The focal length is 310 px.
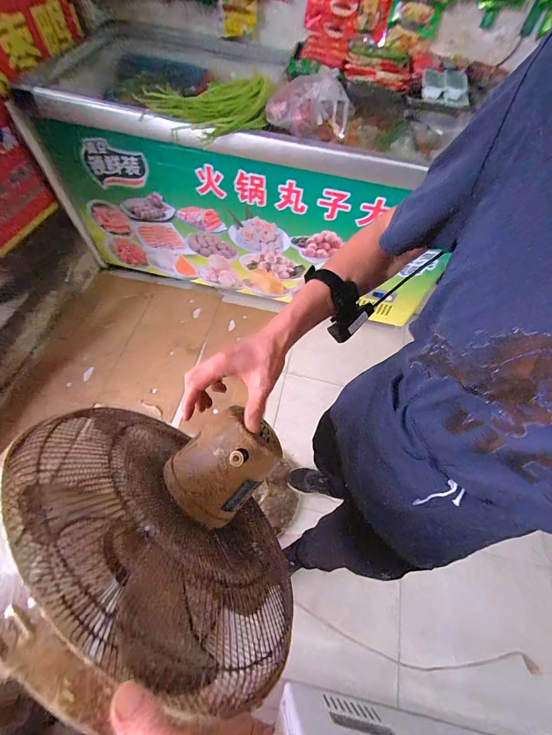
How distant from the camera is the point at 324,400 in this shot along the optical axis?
146.0cm

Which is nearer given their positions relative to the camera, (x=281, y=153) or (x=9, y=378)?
(x=281, y=153)

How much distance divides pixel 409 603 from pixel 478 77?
199.5 cm

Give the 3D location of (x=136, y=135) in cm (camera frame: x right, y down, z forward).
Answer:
(-49.0, -81.2, 108.6)

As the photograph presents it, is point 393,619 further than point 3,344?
No

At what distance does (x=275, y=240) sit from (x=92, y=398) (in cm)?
107.4

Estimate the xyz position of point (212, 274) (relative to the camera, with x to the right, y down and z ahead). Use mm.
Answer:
(-318, -468, 1567)

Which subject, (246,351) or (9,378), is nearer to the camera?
(246,351)

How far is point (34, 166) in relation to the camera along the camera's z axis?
4.036ft

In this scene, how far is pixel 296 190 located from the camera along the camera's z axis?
112.3 cm

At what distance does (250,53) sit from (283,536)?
190.7 cm

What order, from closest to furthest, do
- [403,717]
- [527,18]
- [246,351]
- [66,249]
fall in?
[246,351]
[403,717]
[527,18]
[66,249]

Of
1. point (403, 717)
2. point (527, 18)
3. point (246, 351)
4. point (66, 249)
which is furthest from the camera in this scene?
point (66, 249)

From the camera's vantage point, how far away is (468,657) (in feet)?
3.45

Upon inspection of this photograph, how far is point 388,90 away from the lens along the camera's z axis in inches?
44.84

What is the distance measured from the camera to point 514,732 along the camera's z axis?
3.005 ft

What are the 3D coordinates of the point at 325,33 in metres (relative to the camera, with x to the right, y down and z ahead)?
(0.184, -1.248, 1.158)

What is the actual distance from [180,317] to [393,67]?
133.5 cm

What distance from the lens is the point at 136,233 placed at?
1441 millimetres

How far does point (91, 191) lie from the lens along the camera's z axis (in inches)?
50.74

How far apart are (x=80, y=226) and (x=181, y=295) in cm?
53.6

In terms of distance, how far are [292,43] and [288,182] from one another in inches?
25.47

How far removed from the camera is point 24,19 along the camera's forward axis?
1.10 meters
